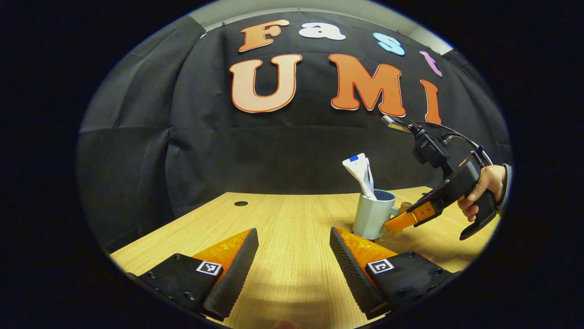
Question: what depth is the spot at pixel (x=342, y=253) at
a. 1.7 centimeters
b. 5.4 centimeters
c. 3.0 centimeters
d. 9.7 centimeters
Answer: d. 9.7 centimeters

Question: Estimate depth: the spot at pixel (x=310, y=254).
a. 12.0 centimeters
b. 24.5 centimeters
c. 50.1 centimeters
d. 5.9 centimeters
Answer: b. 24.5 centimeters

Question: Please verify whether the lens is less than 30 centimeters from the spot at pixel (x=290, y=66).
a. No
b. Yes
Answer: a. No

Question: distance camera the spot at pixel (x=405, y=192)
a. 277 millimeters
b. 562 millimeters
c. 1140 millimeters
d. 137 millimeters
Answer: b. 562 millimeters

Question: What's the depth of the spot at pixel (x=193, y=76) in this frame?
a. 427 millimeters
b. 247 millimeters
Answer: a. 427 millimeters

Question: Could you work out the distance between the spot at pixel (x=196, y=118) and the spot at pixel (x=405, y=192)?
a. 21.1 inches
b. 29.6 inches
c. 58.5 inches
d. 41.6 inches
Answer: d. 41.6 inches

